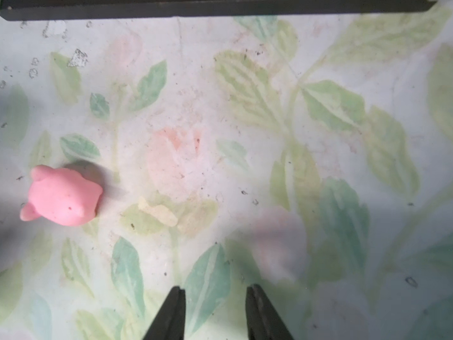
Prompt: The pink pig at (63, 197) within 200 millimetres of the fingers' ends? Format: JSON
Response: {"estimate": true}

